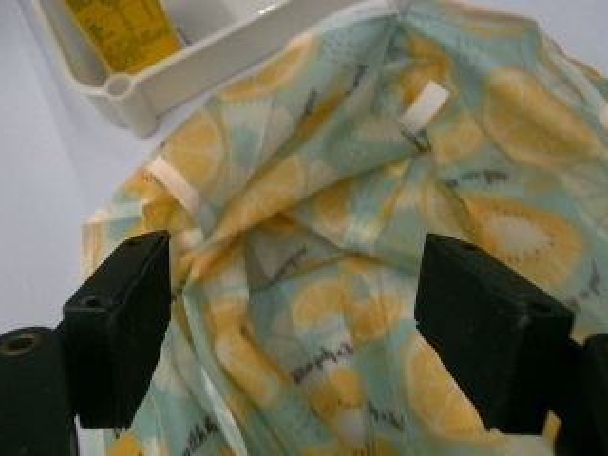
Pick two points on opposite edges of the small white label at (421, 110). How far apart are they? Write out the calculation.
True size: about 2.3 cm
Edges: (406, 130), (441, 86)
Apparent size = sqrt((441 - 406)^2 + (130 - 86)^2) = 56 px
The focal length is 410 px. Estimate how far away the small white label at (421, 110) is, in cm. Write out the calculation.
Distance = focal length * true size / apparent size = 410 * 2.3 / 56 = 16.8 cm
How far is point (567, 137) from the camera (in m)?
0.16
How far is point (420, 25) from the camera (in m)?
0.16
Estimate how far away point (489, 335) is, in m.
0.07
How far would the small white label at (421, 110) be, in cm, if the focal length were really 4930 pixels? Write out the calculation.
Distance = focal length * true size / apparent size = 4930 * 2.3 / 56 = 202.5 cm
